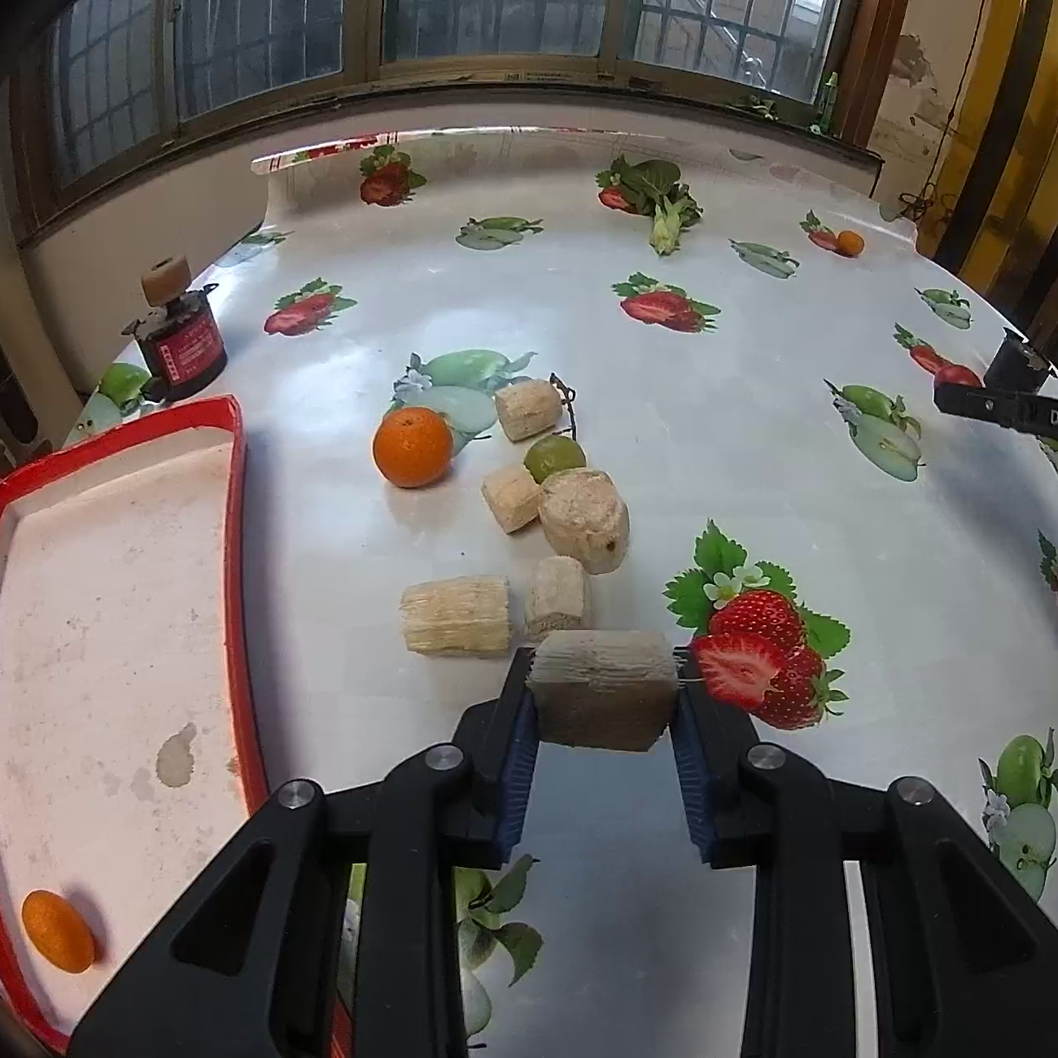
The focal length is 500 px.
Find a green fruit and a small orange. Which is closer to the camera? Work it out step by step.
Green fruit: pixel (553, 453), depth ≈ 20.7 cm
Small orange: pixel (847, 240), depth ≈ 49.8 cm
Compare the depths: 20.7 < 49.8
Closer: green fruit
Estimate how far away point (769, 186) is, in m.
0.496
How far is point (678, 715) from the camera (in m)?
0.103
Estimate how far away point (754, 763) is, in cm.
7.7
